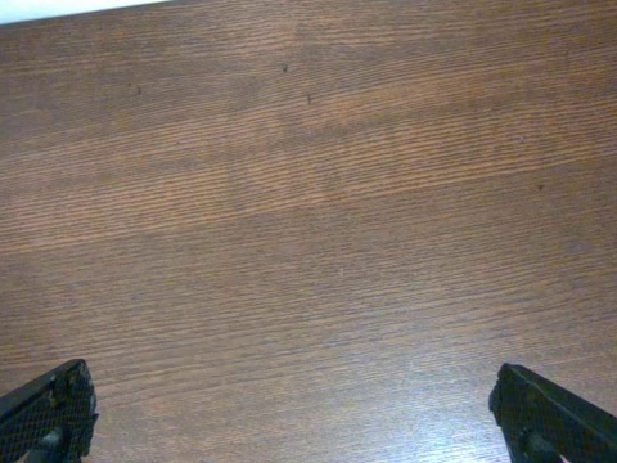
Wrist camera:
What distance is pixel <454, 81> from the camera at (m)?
0.278 m
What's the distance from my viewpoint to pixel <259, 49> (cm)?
27.2 cm
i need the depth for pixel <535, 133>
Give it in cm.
27.9 cm
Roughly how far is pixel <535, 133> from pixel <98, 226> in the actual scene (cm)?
29.2 cm
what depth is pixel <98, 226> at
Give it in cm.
26.1 cm
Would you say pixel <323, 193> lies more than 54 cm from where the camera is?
nope
